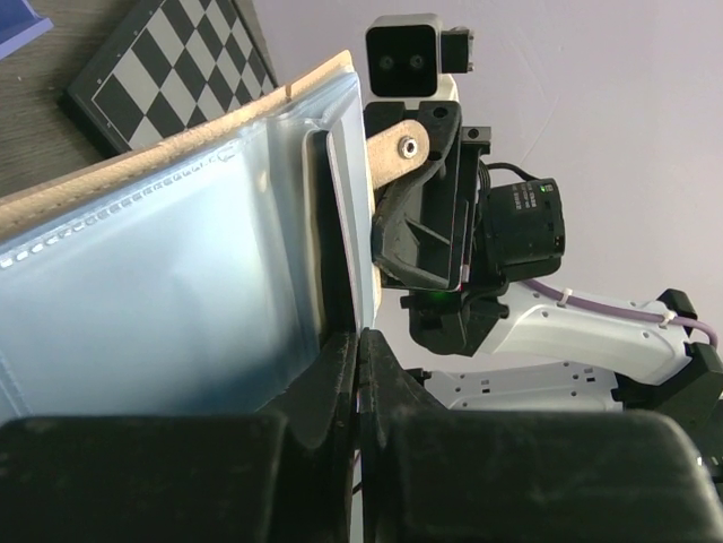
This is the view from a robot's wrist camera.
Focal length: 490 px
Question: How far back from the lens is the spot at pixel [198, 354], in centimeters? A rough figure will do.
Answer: Estimated at 11 cm.

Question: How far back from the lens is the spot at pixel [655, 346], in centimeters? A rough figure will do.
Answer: Estimated at 41 cm.

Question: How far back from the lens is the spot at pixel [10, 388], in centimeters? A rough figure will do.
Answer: Estimated at 7 cm.

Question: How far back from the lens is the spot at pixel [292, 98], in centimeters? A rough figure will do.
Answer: Estimated at 13 cm.

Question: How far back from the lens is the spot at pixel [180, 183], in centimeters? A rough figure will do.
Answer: Estimated at 10 cm.

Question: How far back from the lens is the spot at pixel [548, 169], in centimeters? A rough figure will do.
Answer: Estimated at 72 cm.

